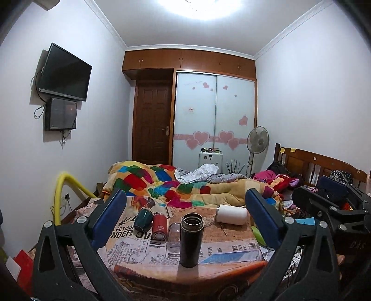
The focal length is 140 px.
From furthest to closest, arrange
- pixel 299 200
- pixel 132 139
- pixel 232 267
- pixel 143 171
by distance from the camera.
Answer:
pixel 132 139 > pixel 143 171 > pixel 232 267 > pixel 299 200

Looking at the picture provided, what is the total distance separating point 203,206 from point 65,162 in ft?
4.511

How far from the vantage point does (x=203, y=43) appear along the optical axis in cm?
201.1

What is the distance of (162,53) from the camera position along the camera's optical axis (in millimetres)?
2168

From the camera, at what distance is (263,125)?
2144 mm

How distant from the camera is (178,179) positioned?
1307 millimetres

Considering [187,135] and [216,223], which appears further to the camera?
[187,135]

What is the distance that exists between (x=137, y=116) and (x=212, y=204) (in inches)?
104.05

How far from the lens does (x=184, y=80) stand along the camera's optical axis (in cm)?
230.1

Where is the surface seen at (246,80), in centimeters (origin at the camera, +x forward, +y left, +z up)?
(229.2, -113.7, 129.2)

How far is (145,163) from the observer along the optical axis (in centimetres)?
312.5

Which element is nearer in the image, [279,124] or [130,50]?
[279,124]

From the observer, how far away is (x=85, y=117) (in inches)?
54.61

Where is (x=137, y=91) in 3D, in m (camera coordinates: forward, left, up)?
(2.884, 1.075, 1.298)

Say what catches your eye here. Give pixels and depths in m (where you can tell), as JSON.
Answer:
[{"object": "black cup", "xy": [192, 239], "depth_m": 0.316}, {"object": "table", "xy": [208, 273]}, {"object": "red cup", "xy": [159, 226], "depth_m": 0.477}, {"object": "clear glass", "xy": [174, 233]}, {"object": "newspaper", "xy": [139, 245], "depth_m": 0.425}, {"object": "green cup", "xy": [142, 219], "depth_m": 0.514}]

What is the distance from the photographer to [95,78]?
1.444 meters

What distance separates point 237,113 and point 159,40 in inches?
76.25

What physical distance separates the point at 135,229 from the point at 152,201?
0.302 meters
